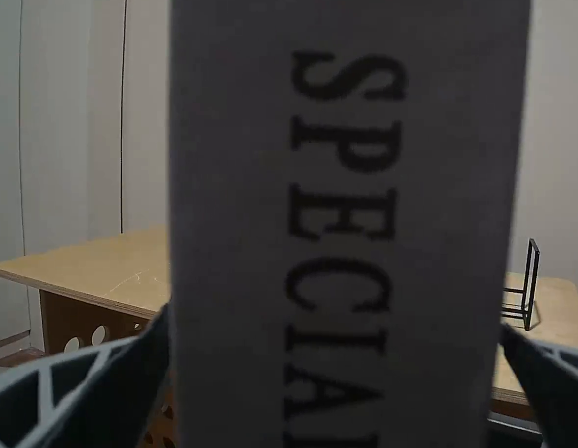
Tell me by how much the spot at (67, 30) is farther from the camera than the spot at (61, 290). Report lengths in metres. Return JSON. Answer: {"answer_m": 0.9}
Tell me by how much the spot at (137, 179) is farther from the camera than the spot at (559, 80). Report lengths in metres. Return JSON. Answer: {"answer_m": 0.8}
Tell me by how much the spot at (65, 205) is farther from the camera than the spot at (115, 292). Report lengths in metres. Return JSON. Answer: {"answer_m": 1.1}
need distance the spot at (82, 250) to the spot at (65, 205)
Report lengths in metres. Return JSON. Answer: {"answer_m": 0.9}
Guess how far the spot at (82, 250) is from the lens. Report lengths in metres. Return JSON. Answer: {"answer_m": 1.2}
